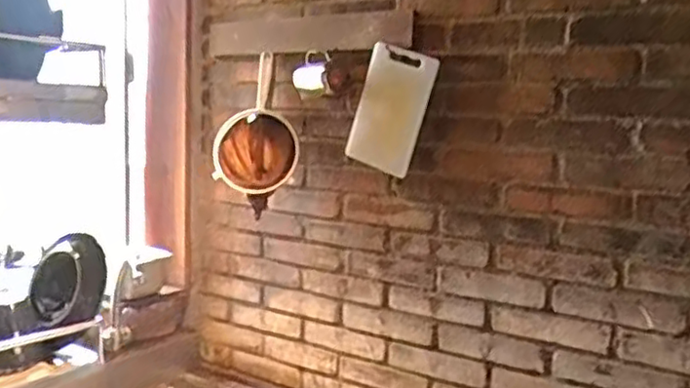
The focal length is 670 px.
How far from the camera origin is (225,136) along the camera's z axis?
157.3 centimetres

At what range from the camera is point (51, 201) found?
1927 millimetres

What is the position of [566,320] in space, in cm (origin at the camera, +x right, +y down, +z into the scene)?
(40.5, 23.1, 123.4)

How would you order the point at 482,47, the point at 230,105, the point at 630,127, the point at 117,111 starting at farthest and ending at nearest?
the point at 117,111 > the point at 230,105 > the point at 482,47 > the point at 630,127

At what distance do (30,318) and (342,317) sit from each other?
81.6 cm

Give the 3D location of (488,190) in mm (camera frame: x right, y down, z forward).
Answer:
(287, -7, 1347)

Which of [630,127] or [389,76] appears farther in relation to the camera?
[389,76]

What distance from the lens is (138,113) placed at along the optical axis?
80.96 inches

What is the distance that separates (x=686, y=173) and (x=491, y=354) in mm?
514

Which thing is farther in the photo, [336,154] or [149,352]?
[149,352]

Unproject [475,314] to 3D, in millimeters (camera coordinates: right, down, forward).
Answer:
(259, 239, 1342)

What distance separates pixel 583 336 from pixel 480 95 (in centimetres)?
51.3

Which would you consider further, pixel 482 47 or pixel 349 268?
pixel 349 268

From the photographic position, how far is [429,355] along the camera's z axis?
141.6cm

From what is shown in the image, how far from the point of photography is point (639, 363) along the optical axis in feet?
3.859

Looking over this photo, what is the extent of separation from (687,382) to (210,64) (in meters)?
1.282

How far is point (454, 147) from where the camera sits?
1.384 meters

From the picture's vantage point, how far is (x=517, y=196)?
1.301 m

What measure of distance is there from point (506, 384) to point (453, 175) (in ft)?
1.410

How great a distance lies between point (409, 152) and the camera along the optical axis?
53.38 inches

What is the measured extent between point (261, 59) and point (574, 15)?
727 millimetres

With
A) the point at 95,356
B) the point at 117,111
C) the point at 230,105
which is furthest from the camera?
the point at 117,111

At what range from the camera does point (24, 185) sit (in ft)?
6.299
